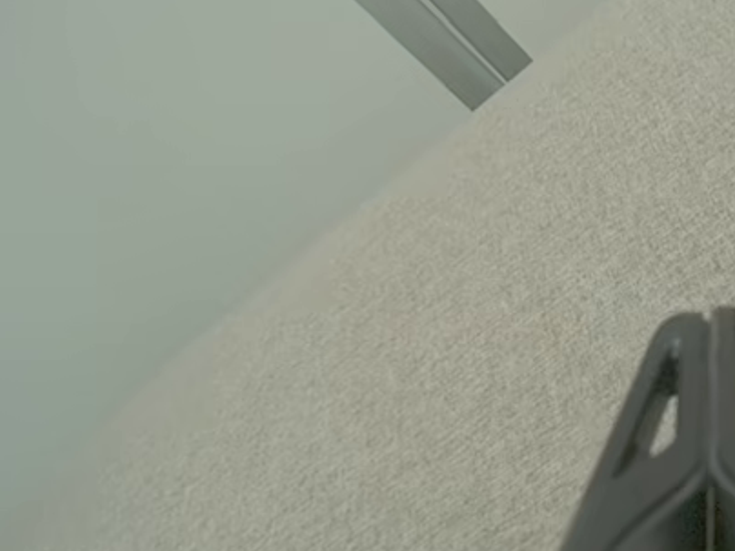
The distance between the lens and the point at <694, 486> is 7.6 cm.
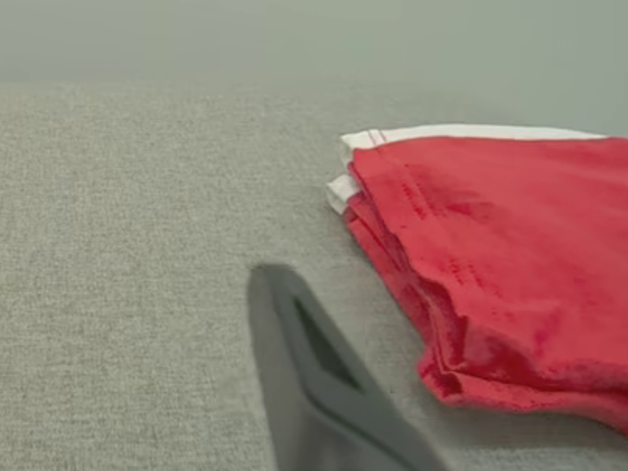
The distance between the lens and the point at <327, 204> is 37.7 cm.
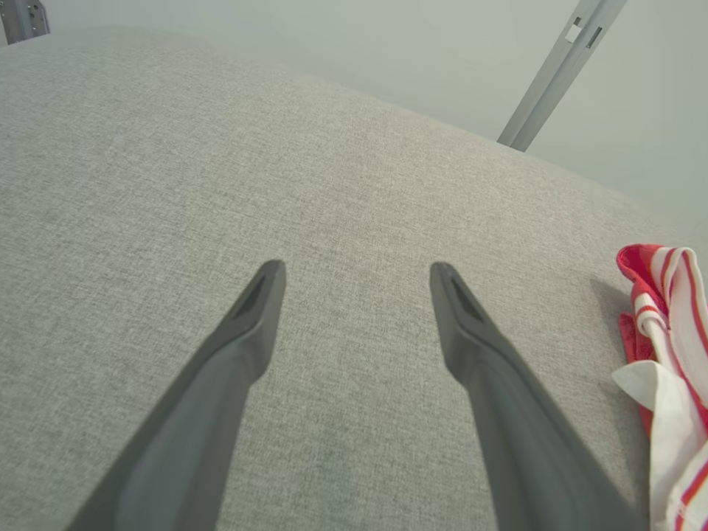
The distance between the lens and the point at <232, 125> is 26.7 cm.
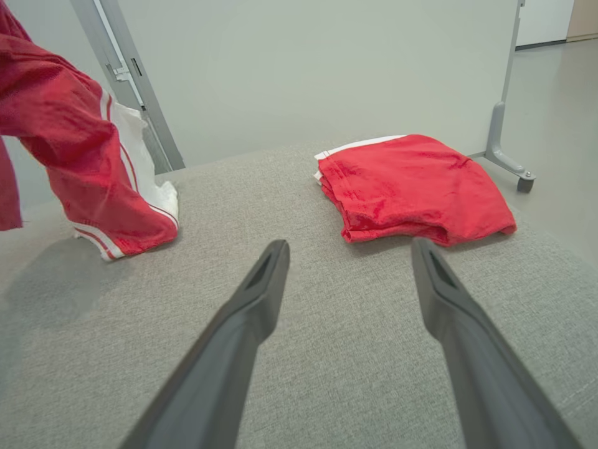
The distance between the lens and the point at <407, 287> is 23.1 cm.
